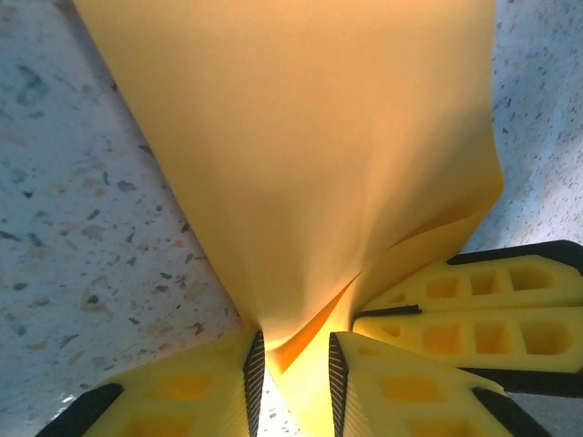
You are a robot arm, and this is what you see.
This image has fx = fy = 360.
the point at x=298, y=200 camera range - 8.4 cm
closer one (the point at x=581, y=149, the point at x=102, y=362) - the point at x=102, y=362
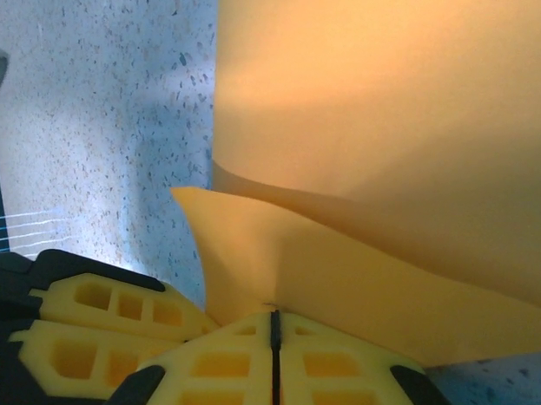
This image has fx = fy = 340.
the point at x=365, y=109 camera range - 7.0 cm
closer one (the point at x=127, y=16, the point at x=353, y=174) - the point at x=353, y=174
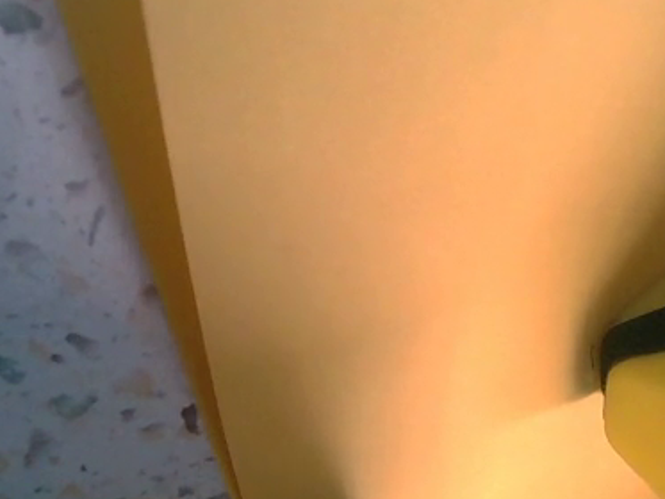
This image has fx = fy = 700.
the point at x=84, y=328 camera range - 6.7 cm
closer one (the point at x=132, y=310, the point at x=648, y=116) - the point at x=132, y=310
